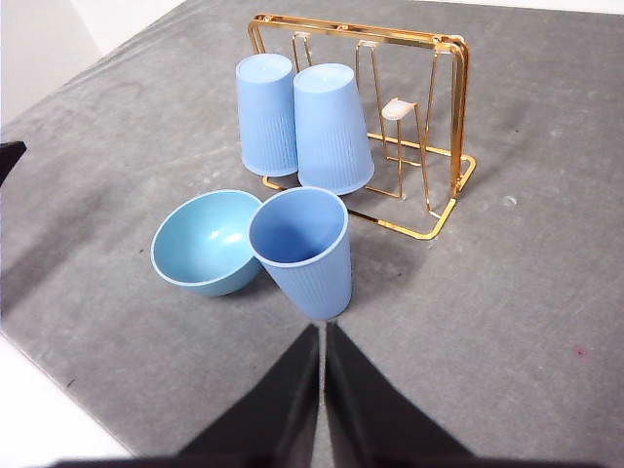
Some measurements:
Prompt: Check which of the cup at pixel (303, 250) and the spot at pixel (480, 400) is farther from the camera.
Response: cup at pixel (303, 250)

Prompt: How far back from the lens is the bowl at pixel (204, 242), in cm? Digits only.
Response: 48

Prompt: Report the depth value at the spot at pixel (325, 213). [cm] Digits only.
Response: 38

Prompt: The spot at pixel (153, 276) and the spot at pixel (37, 28): which of them is farther from the lens?
Response: spot at pixel (37, 28)

Prompt: Compare the depth of the spot at pixel (185, 96) and the spot at pixel (558, 253); which is closer to the camera?
Response: spot at pixel (558, 253)

Prompt: what is distance of the spot at pixel (476, 169) to the camera
[cm] Digits only.
Response: 49

Prompt: distance from the bowl at pixel (204, 242) to the spot at pixel (37, 28), in cm? Digits only.
Response: 119

